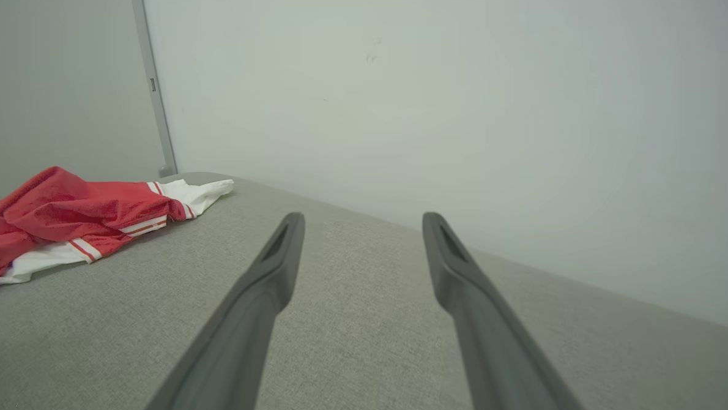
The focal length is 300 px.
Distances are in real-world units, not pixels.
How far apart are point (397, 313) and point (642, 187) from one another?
449 millimetres

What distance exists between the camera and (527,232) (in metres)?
0.558

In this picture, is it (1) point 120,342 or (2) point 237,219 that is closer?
(1) point 120,342

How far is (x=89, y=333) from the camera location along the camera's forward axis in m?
0.264

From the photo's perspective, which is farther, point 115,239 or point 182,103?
point 182,103

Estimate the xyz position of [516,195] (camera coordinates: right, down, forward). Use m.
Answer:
(0.279, -0.018, 0.543)

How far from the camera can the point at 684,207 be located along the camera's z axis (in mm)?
436

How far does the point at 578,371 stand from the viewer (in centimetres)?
26.4

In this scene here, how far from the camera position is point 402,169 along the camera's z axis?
62.6 cm

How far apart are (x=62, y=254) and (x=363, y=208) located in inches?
20.41

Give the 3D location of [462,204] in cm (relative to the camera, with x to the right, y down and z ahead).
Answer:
(19.7, -0.1, 59.4)

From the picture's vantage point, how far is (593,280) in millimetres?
532

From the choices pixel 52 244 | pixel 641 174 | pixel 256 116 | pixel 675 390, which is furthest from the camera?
pixel 256 116

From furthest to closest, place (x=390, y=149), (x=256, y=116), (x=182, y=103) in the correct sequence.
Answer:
(x=182, y=103)
(x=256, y=116)
(x=390, y=149)

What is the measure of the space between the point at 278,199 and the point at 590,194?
1.765 feet

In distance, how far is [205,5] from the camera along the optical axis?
709 mm

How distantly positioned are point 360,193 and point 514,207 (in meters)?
0.325

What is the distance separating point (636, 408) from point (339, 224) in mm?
386

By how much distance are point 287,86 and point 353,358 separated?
61.2 cm

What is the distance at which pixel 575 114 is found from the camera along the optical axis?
0.462 m

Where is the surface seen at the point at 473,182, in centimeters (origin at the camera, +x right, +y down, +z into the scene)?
(20.9, -4.4, 57.0)

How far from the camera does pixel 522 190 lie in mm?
537

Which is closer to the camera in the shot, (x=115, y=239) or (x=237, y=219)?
(x=115, y=239)
